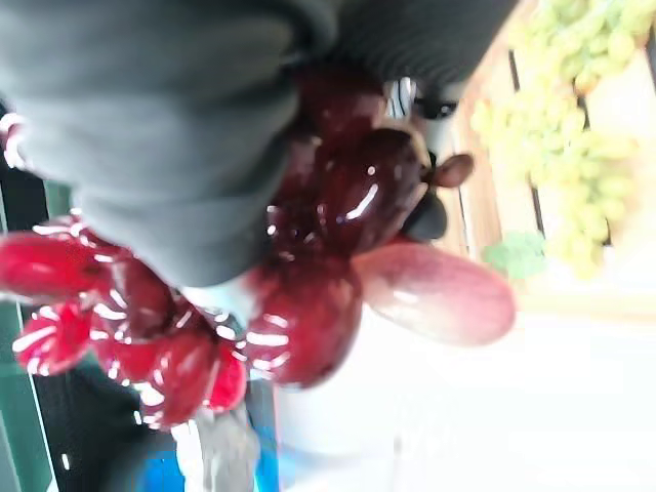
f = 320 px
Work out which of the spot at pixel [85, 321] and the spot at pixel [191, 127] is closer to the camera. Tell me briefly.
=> That's the spot at pixel [191, 127].
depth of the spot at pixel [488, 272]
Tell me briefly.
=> Roughly 99 mm from the viewpoint.
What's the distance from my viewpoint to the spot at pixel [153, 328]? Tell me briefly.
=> It's about 93 mm away.
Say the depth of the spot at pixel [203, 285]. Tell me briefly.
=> It's about 70 mm away.
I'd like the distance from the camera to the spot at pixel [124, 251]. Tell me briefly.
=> The depth is 94 mm.
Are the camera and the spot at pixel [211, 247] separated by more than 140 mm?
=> No.
